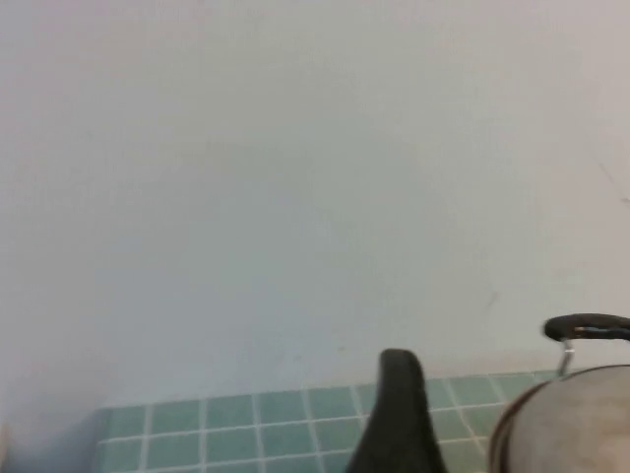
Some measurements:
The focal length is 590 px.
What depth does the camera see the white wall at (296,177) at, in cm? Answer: I'd say 50.5cm.
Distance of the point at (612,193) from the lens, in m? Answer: Somewhere near 0.578m.
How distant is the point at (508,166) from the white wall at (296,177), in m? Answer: 0.195m
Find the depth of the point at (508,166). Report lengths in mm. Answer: Depth: 541mm.
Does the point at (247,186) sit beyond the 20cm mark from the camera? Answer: Yes.
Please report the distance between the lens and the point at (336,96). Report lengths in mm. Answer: I'd say 479mm.
